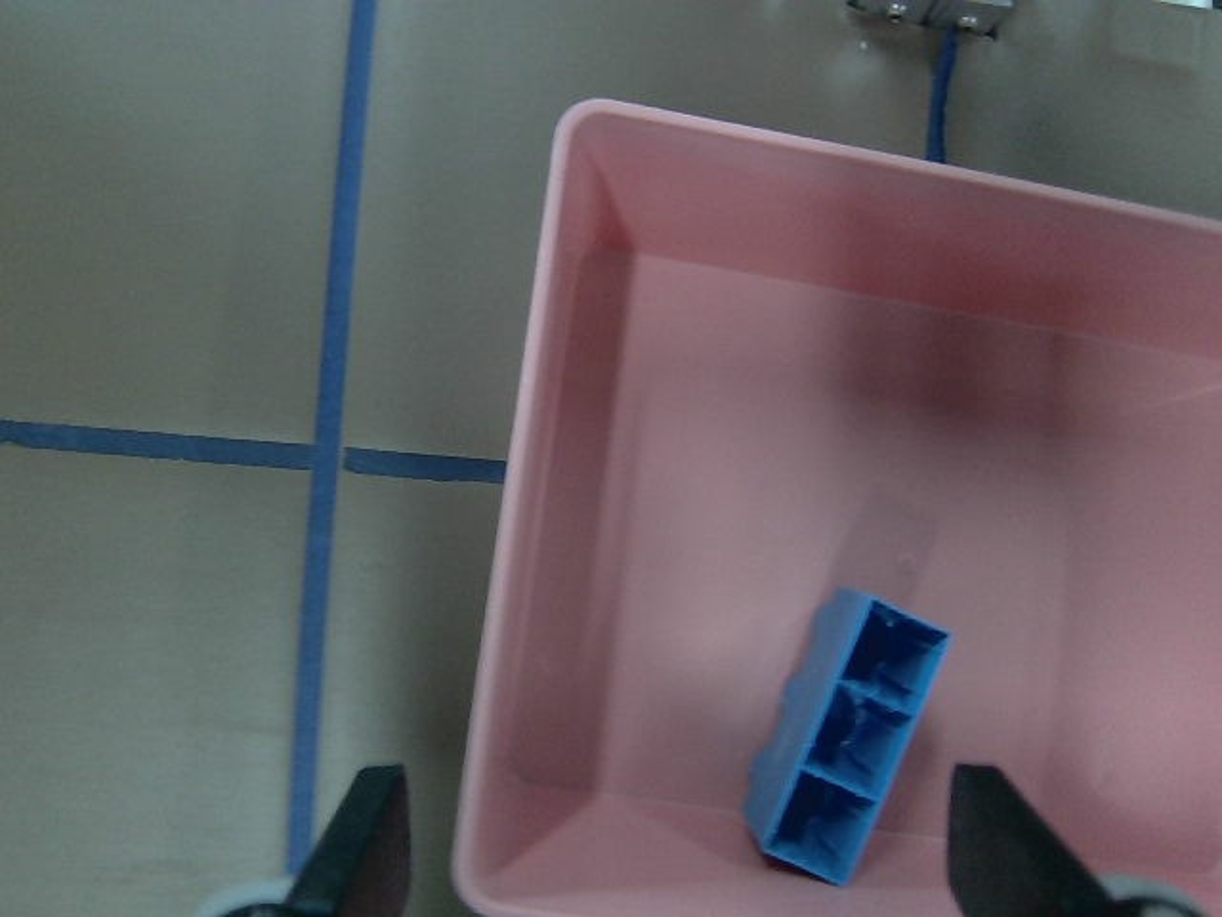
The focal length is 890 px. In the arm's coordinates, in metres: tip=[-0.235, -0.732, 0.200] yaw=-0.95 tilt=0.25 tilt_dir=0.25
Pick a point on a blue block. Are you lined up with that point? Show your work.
Blue block: pixel (854, 698)
Where the gripper would land: (609, 663)
Gap right in the image ≈ 0.086 m
Gap up in the image ≈ -0.010 m
Image right, in the arm's axes = (cos(yaw), sin(yaw)) = (cos(-0.95), sin(-0.95)) = (0.582, -0.813)
Image up, in the arm's axes = (-sin(yaw), cos(yaw)) = (0.813, 0.582)
Move = gap right · image right + gap up · image up = 0.086 · (0.582, -0.813) + (-0.010) · (0.813, 0.582) = (0.042, -0.076) m
Target = tip + move = (-0.235, -0.732) + (0.042, -0.076) = (-0.193, -0.808) m
Length of the move = √(0.042² + (-0.076)²) = 0.087 m
Lined up (within 0.02 m)? 0.087 ≥ 0.02, so no
